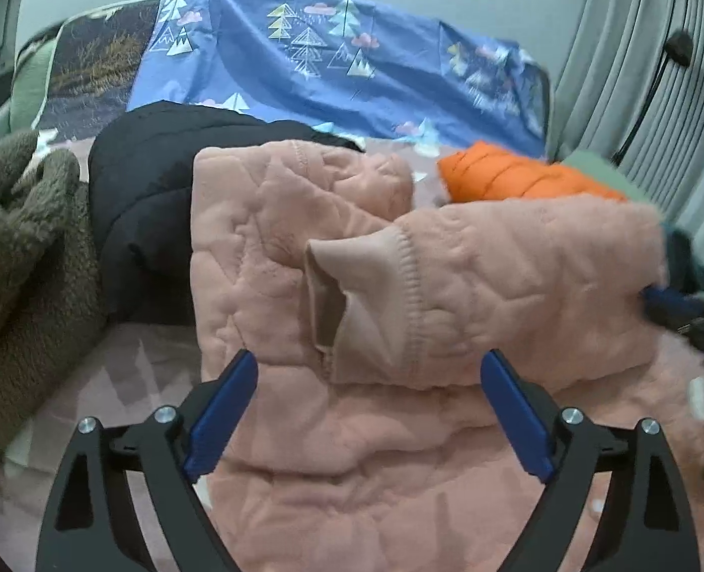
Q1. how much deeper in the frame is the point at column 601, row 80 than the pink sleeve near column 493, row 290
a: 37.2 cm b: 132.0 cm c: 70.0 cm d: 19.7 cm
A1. c

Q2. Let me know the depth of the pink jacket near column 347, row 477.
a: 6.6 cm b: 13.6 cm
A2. b

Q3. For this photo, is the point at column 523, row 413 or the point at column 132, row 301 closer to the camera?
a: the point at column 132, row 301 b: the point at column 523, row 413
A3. b

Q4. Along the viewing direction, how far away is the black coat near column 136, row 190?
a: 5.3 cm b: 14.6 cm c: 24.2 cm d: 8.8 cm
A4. b

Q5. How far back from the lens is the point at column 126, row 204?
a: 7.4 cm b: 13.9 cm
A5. b

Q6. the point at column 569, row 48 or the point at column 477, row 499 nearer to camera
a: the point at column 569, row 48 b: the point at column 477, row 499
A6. b

